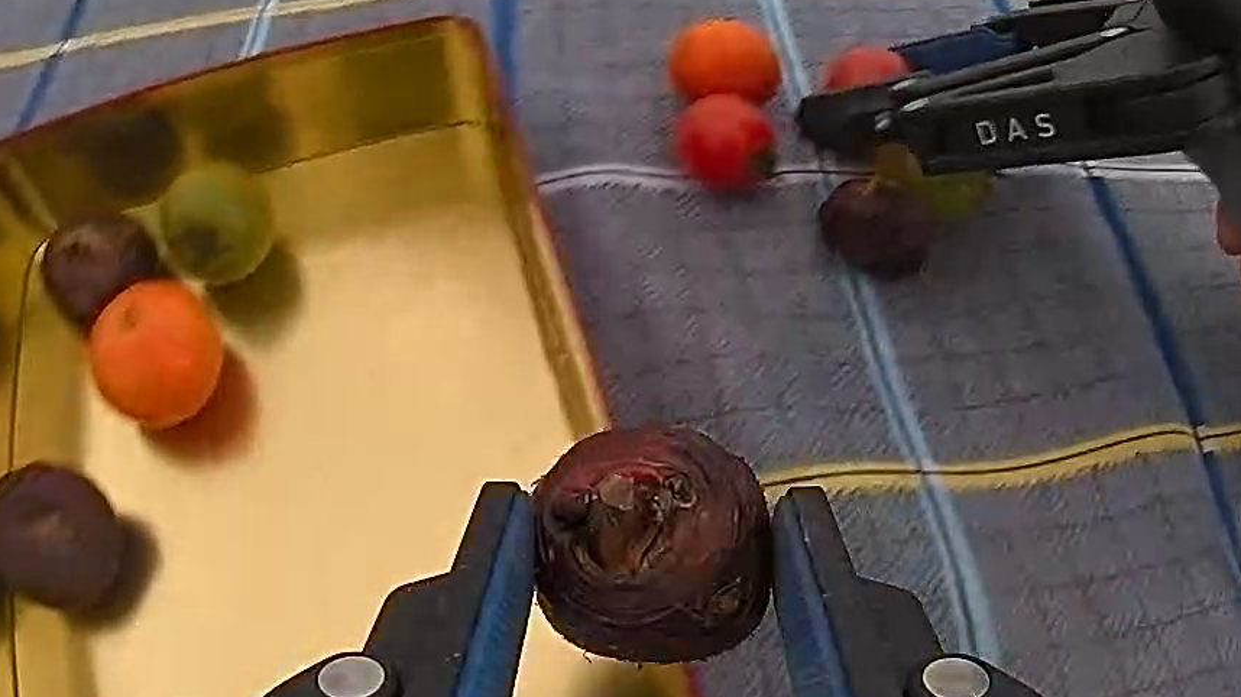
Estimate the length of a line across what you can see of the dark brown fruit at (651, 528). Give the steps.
Physical span ≈ 3.3 cm
Edge pixels: (646, 424), (658, 664)
Apparent span = √((658 - 646)² + (664 - 424)²) = 240 px
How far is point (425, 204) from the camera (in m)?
0.274
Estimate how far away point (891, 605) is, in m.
0.087
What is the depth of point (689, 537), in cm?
11.1
